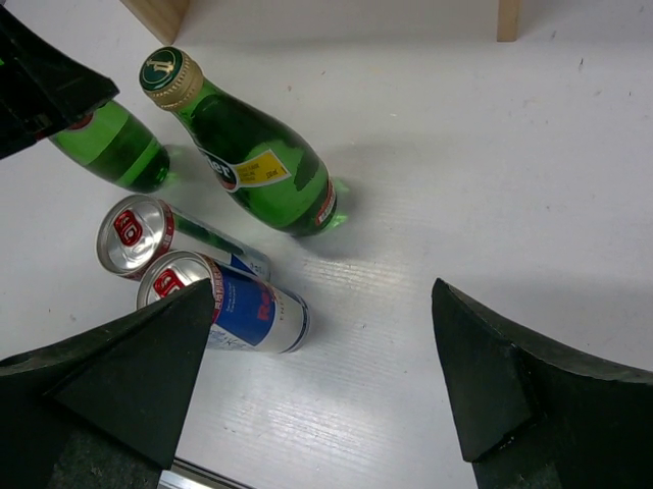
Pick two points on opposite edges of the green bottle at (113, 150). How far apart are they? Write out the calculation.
True size ~ 6.3 cm
Opposite edges: (95, 173), (138, 120)
Apparent size = sqrt((138 - 95)**2 + (173 - 120)**2) = 68 px
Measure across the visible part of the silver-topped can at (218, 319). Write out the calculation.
True size ~ 4.5 cm
Opposite edges: (207, 346), (239, 272)
Apparent size = sqrt((239 - 207)**2 + (346 - 272)**2) = 81 px
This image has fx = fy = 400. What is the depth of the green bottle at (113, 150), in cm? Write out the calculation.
Distance = focal length * true size / apparent size = 400 * 6.3 / 68 = 37.1 cm
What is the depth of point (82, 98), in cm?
30.7
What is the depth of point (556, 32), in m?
0.324
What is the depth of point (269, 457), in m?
0.308
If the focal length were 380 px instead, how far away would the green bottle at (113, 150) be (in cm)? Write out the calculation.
Distance = focal length * true size / apparent size = 380 * 6.3 / 68 = 35.2 cm
